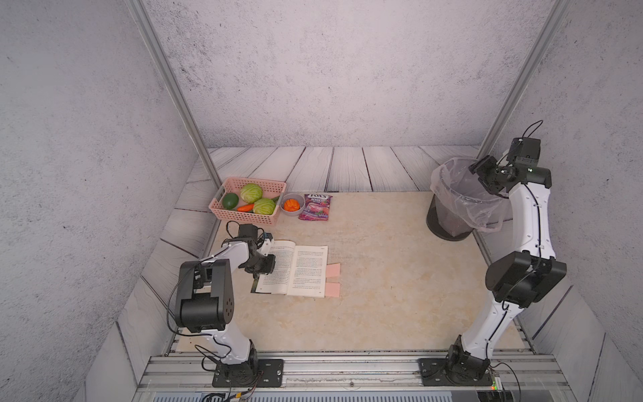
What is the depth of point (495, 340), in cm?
60.2
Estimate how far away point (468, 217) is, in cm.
89.4
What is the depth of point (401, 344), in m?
0.80
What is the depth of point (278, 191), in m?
1.21
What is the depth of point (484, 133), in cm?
103.1
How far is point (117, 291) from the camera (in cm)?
64.7
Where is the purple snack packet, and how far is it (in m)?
(316, 207), 1.148 m
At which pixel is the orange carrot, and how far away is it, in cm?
(245, 207), 114.4 cm
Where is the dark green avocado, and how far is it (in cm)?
(230, 200), 115.8 cm
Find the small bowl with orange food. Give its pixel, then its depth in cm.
(291, 204), 110.2 cm
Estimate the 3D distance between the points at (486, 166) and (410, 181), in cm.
47.8
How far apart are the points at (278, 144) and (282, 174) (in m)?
0.16
